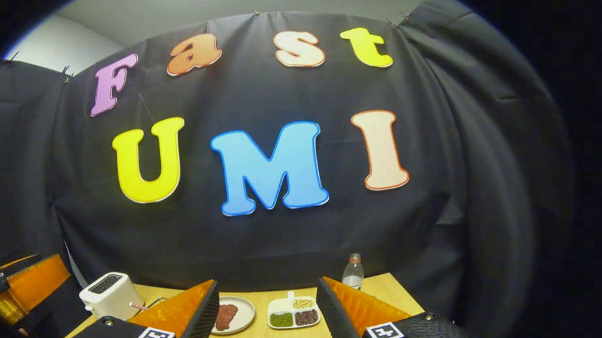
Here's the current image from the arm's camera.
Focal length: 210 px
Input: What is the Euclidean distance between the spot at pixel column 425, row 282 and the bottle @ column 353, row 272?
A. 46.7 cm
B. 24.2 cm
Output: A.
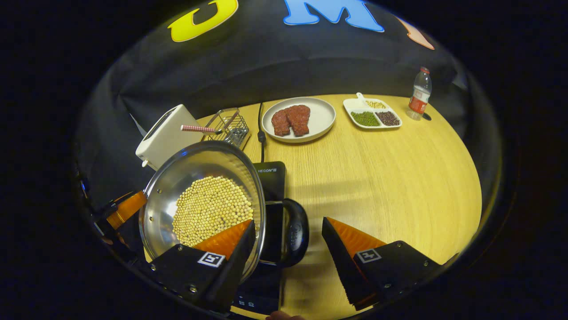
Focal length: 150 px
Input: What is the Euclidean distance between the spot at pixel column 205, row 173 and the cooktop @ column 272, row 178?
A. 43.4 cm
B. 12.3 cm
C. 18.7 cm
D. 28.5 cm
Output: B.
